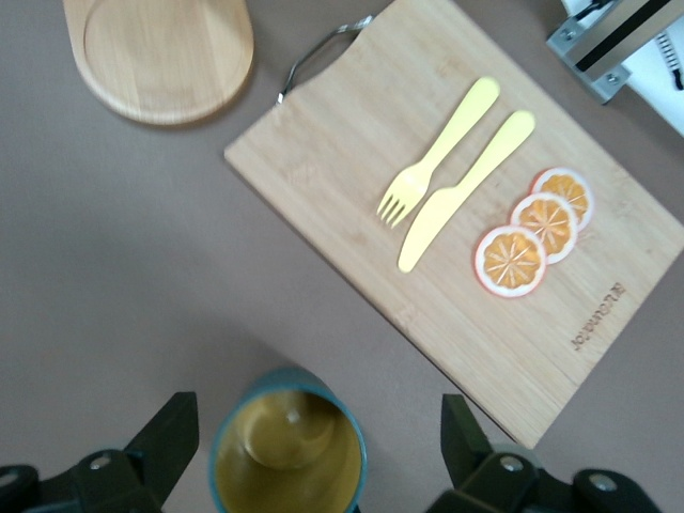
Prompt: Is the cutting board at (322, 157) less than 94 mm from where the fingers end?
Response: no

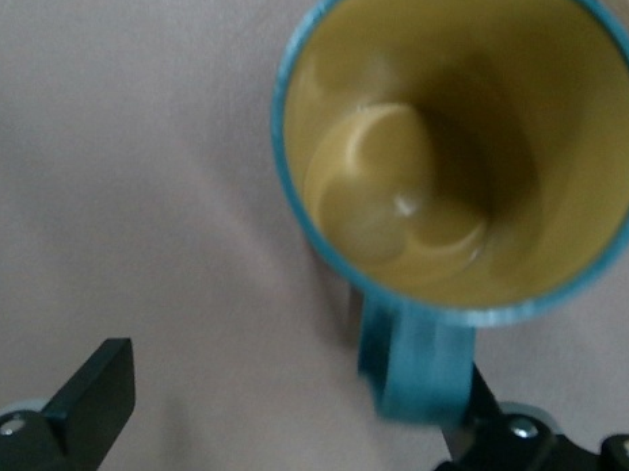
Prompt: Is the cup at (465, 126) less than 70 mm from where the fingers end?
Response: no

